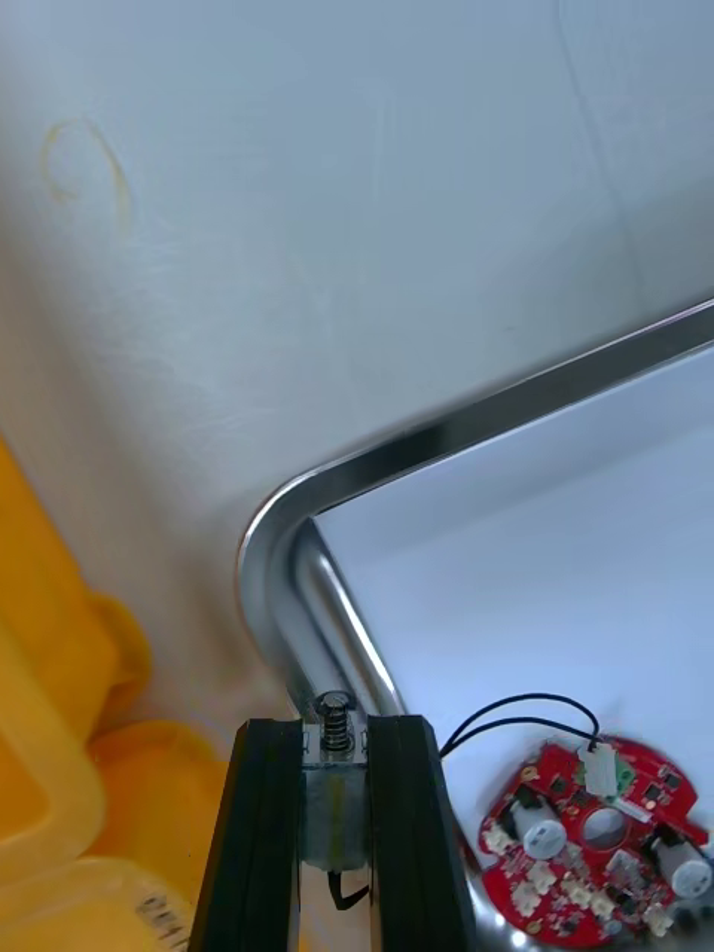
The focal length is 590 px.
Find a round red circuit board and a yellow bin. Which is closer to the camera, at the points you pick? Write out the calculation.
Round red circuit board: pixel (586, 890), depth ≈ 22.7 cm
Yellow bin: pixel (89, 659), depth ≈ 18.3 cm
Compare the depths: 18.3 < 22.7
Answer: yellow bin
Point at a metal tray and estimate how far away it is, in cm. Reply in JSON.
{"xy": [296, 603], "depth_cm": 18.8}
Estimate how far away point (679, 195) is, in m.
0.177
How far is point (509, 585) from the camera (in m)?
0.207
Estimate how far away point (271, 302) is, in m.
0.183
